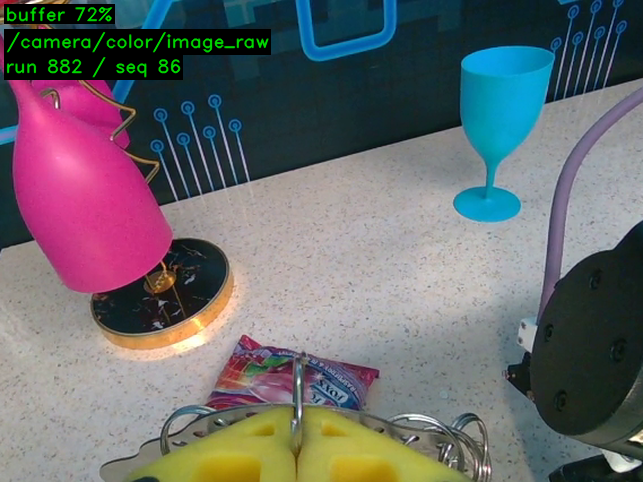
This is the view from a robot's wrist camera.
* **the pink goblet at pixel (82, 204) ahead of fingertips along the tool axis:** 181 mm
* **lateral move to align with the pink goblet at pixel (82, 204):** 130 mm to the left
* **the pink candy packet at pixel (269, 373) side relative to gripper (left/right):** left
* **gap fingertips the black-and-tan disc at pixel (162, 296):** 398 mm
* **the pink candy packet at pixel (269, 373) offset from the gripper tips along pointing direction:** 214 mm
